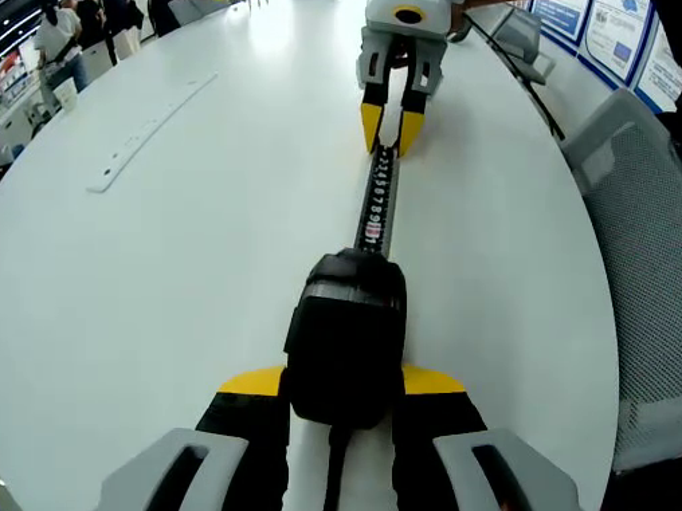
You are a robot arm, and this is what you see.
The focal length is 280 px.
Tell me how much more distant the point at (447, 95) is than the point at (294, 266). About 5.9 inches
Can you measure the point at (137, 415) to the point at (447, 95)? About 21.0 inches
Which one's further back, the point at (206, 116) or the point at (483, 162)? The point at (206, 116)
